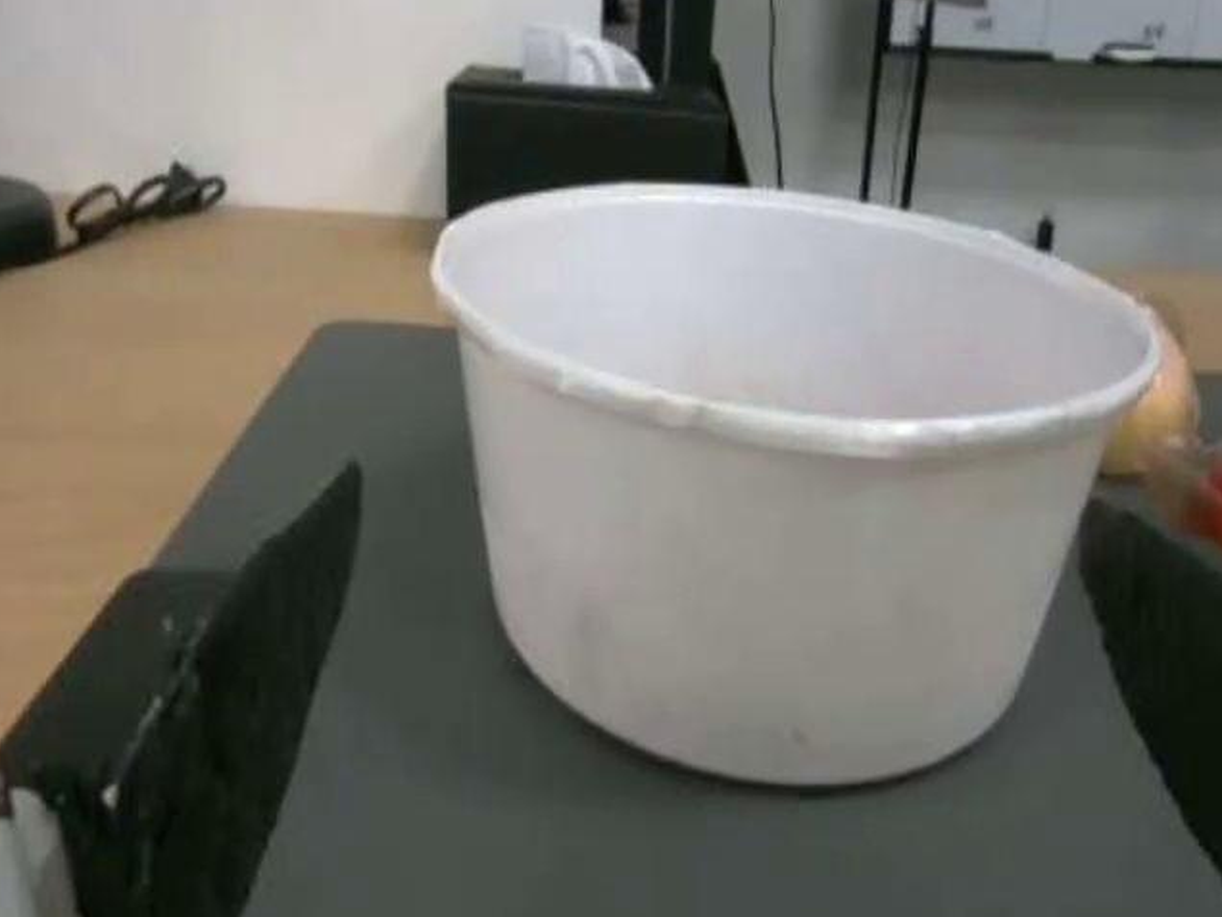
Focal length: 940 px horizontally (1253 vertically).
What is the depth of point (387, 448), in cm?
43.7
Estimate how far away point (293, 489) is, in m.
0.396
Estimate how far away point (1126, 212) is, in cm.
301.2
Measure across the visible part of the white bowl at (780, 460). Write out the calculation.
True size ≈ 21.8 cm
Opposite edges: (749, 780), (807, 196)
Size in pixels = sqrt((807 - 749)^2 + (780 - 196)^2) = 587 px
